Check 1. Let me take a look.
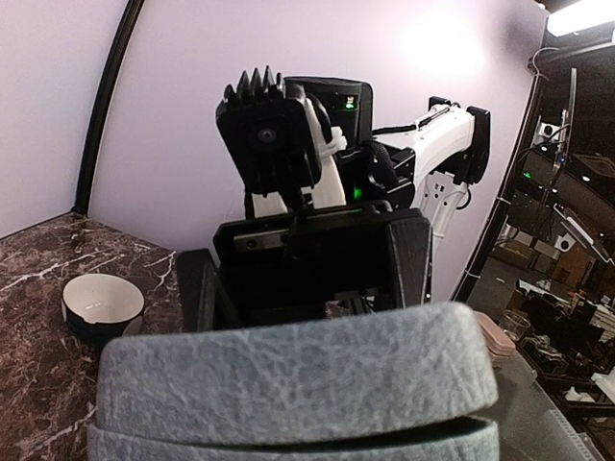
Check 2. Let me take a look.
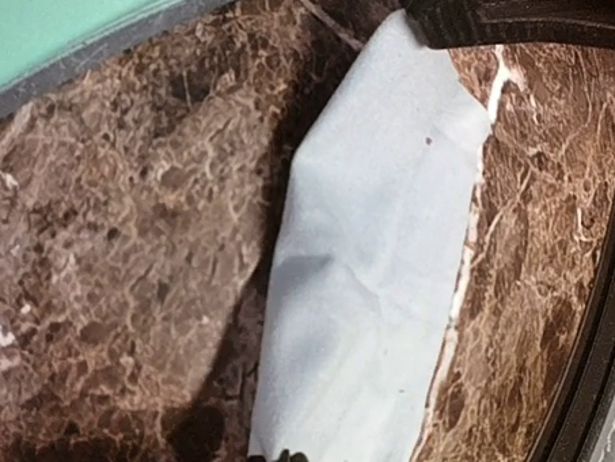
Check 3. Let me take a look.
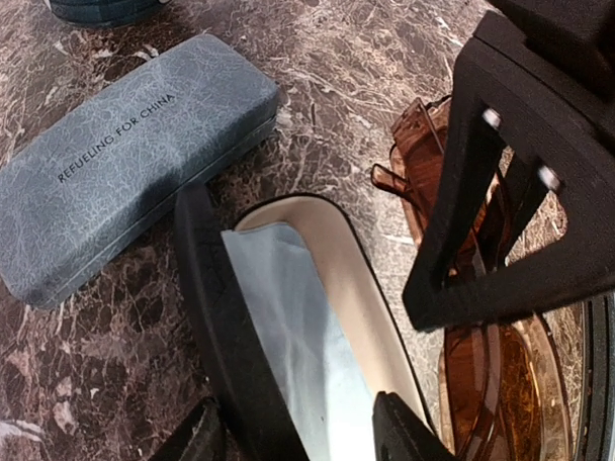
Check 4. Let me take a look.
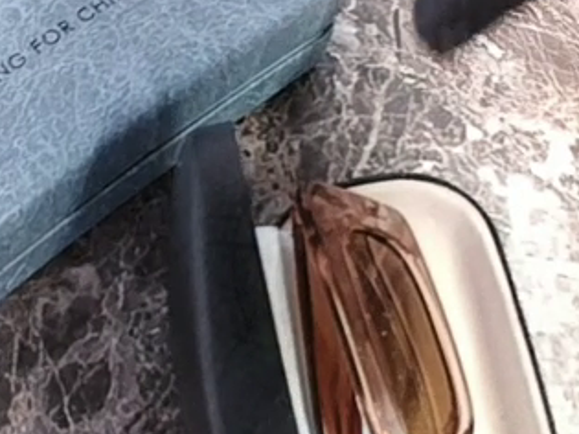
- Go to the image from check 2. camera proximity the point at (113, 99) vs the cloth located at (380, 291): The point at (113, 99)
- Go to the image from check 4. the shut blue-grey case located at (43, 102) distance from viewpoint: 135 mm
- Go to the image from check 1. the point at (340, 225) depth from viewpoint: 162 mm
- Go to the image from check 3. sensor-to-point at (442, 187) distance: 90 mm
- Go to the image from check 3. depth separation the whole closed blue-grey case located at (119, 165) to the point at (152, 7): 49 mm
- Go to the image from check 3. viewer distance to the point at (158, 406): 135 mm
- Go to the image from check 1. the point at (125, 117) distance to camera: 709 mm
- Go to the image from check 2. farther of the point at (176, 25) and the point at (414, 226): The point at (414, 226)
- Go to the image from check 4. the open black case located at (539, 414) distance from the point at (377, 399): 47 mm
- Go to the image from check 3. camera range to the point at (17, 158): 122 mm
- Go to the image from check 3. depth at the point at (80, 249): 119 mm
